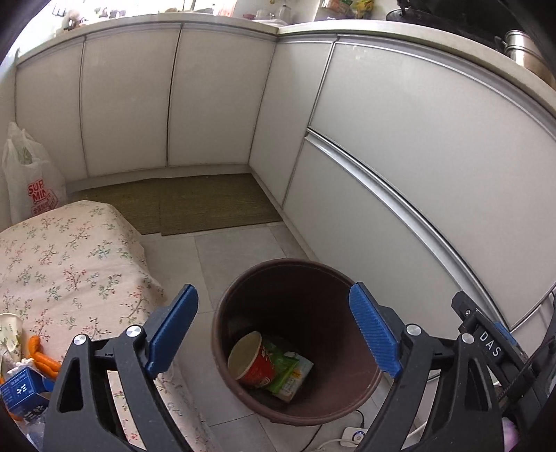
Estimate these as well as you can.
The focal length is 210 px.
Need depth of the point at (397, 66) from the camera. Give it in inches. About 11.6 in.
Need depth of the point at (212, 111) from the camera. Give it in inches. About 30.8 in.
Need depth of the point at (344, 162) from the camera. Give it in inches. About 19.4 in.
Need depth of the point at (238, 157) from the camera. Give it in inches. About 39.5 in.
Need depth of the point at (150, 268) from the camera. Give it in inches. About 22.7 in.
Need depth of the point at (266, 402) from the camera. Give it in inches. About 14.1 in.
